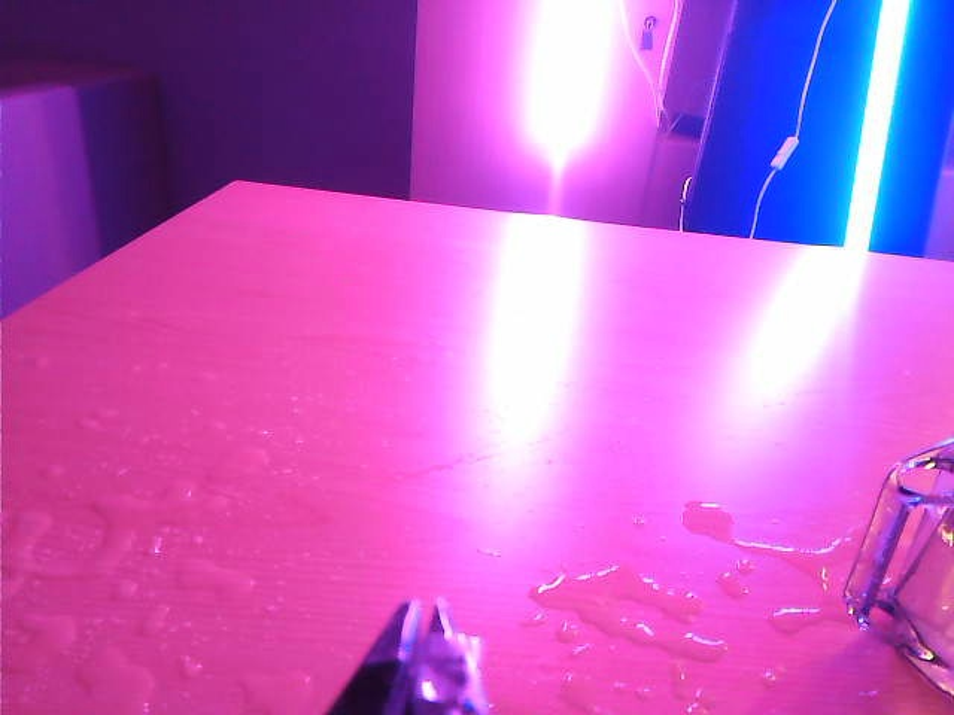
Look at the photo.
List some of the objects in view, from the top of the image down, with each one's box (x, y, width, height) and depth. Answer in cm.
- white cable: [748, 0, 91, 238], 130.2 cm
- clear glass: [845, 438, 109, 258], 29.6 cm
- water puddle: [683, 500, 171, 79], 37.4 cm
- water puddle: [179, 559, 76, 38], 30.4 cm
- water puddle: [531, 566, 196, 95], 31.5 cm
- water puddle: [717, 571, 33, 28], 33.2 cm
- water puddle: [769, 603, 81, 32], 31.5 cm
- water puddle: [140, 605, 31, 33], 27.9 cm
- water puddle: [4, 615, 74, 57], 26.8 cm
- water puddle: [78, 646, 77, 69], 25.3 cm
- water puddle: [179, 655, 25, 23], 26.3 cm

